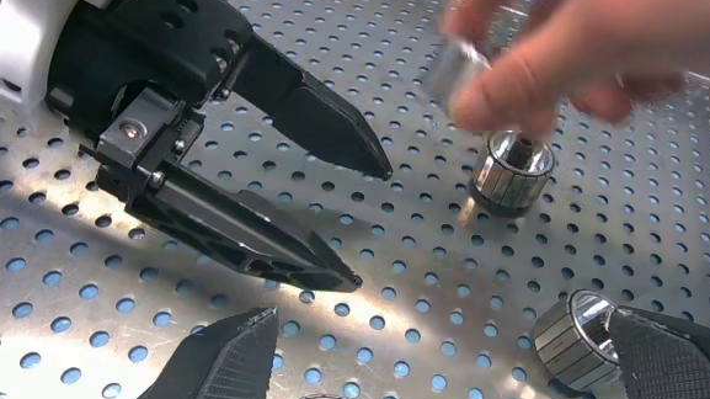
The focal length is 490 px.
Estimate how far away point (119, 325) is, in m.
0.17
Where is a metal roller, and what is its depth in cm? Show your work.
Position in the image: (575, 349)
Opposite edges: (572, 292), (577, 389)
Size in the image = √((577 − 572)² + (389 − 292)²) = 97 px
Actual size ≈ 3.8 cm
Distance from the camera = focal length × actual size / size in the image = 490 × 3.8 / 97 = 19.2 cm
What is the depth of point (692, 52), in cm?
11.6
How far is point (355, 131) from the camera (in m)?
0.21
